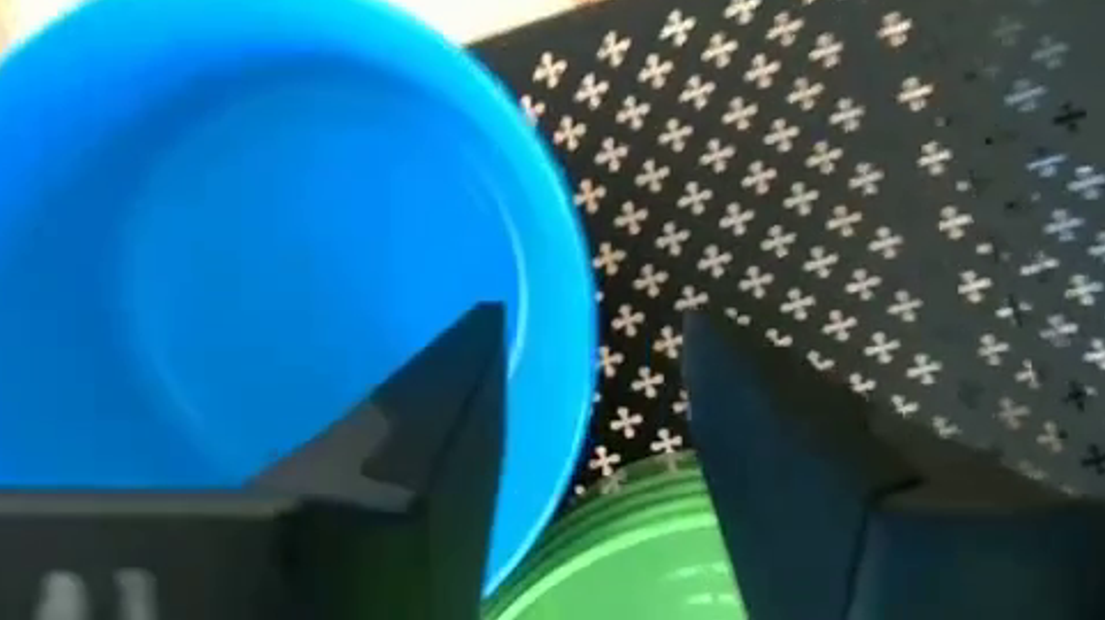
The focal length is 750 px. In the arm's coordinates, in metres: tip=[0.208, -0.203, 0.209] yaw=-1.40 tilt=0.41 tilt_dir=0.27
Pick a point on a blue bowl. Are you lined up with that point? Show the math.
Blue bowl: pixel (242, 184)
Going straight down, the gripper lands at: (596, 308)
Offset right in the image ≈ -0.079 m
Offset up in the image ≈ 0.030 m
Image right, in the arm's axes = (cos(yaw), sin(yaw)) = (cos(-1.40), sin(-1.40)) = (0.170, -0.985)
Image up, in the arm's axes = (-sin(yaw), cos(yaw)) = (0.985, 0.170)
Move = offset right × image right + offset up × image up = -0.079 × (0.170, -0.985) + 0.030 × (0.985, 0.170) = (0.016, 0.083) m
Goal = tip + move = (0.208, -0.203) + (0.016, 0.083) = (0.224, -0.120) m
Distance to move = √(0.016² + 0.083²) = 0.085 m
Lined up (within 0.02 m)? 0.085 ≥ 0.02, so no
